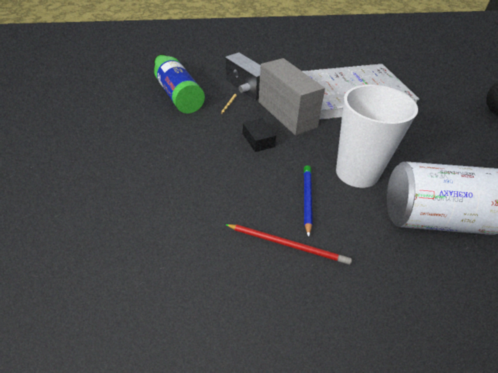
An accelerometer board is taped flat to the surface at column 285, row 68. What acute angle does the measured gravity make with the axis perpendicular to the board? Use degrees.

0

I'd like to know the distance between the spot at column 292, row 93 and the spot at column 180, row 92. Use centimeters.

17

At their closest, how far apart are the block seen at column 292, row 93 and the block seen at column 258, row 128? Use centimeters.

4

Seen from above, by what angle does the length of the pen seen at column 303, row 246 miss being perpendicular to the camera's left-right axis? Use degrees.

72

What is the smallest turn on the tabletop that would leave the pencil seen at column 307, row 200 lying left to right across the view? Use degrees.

84

